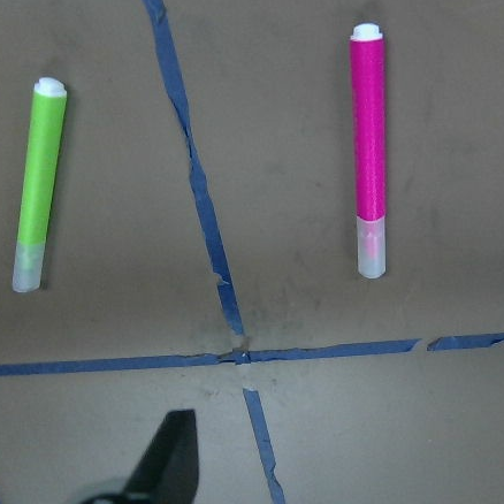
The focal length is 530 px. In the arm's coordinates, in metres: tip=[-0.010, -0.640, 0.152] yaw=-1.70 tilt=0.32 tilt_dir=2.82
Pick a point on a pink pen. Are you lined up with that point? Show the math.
Pink pen: pixel (367, 43)
Where the gripper would land: (356, 231)
Error right in the picture ~ 0.004 m
Error up in the picture ~ 0.098 m
Picture right, in the arm's axes = (cos(yaw), sin(yaw)) = (cos(-1.70), sin(-1.70)) = (-0.129, -0.992)
Picture up, in the arm's axes = (-sin(yaw), cos(yaw)) = (0.992, -0.129)
Move = error right * picture right + error up * picture up = 0.004 * (-0.129, -0.992) + 0.098 * (0.992, -0.129) = (0.097, -0.017) m
New position = tip + move = (-0.010, -0.640) + (0.097, -0.017) = (0.087, -0.657) m
Distance to move = sqrt(0.097**2 + (-0.017)**2) = 0.098 m
Lined up (within 0.02 m)? 0.098 >= 0.02, so no
